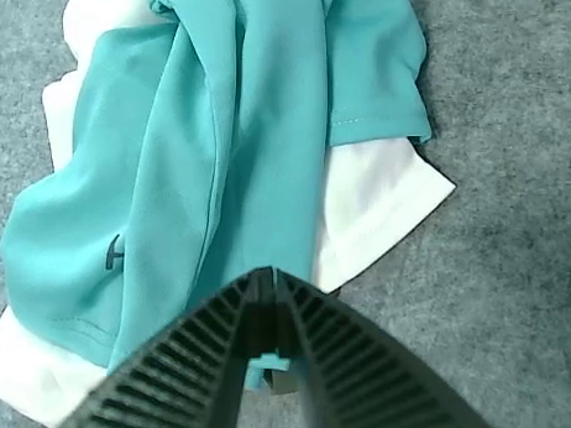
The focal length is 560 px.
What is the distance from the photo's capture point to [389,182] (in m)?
0.255

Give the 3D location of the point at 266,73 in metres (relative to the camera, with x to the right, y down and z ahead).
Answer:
(-0.008, -0.059, 0.233)

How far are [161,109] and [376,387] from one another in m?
0.164

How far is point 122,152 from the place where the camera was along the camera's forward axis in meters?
0.239

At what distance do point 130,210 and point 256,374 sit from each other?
0.097 meters

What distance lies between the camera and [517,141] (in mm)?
256

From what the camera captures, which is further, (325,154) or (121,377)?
(325,154)

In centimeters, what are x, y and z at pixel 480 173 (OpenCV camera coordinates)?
(9.1, -1.9, 25.8)

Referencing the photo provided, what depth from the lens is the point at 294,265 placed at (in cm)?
24.8

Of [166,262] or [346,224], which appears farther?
[346,224]

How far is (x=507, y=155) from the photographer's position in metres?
0.256

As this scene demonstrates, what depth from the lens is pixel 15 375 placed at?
275 millimetres

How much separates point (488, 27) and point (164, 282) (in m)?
0.197

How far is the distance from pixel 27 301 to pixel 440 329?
191mm

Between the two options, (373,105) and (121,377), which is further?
(373,105)

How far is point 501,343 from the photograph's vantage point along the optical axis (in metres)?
0.240

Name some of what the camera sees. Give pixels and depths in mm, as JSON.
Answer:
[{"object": "white shirt", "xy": [377, 202], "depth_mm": 255}, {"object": "teal shirt", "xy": [249, 77], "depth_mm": 231}]

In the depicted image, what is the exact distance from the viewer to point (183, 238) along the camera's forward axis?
0.228 metres
